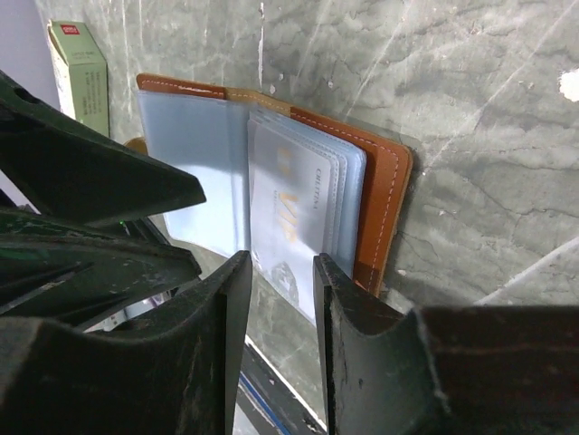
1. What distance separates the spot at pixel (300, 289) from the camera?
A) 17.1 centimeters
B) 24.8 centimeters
A) 17.1 centimeters
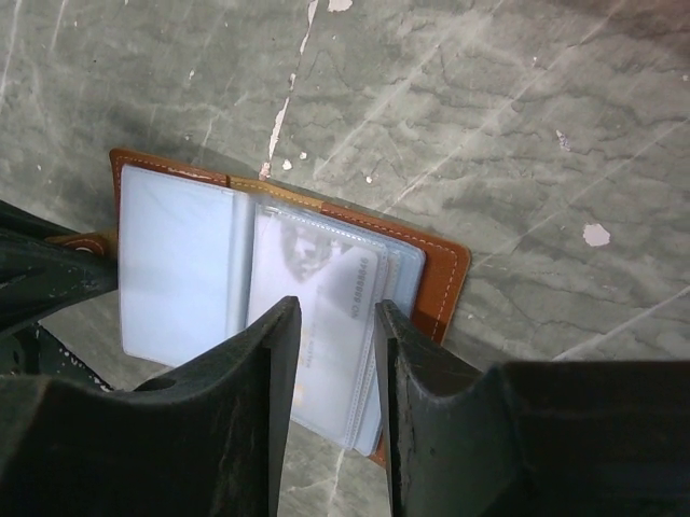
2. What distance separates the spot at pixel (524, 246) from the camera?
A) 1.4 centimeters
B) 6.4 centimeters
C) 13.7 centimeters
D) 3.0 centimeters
C) 13.7 centimeters
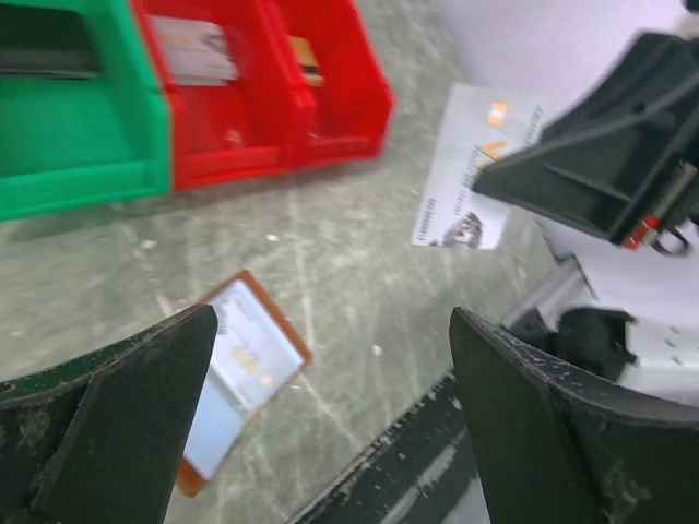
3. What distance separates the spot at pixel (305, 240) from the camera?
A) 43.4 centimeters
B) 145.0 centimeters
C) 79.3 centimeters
A) 43.4 centimeters
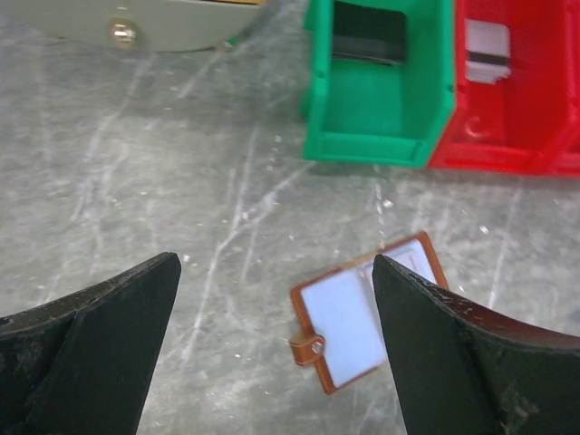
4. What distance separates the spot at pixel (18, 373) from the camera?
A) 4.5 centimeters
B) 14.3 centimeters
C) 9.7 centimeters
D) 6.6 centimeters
D) 6.6 centimeters
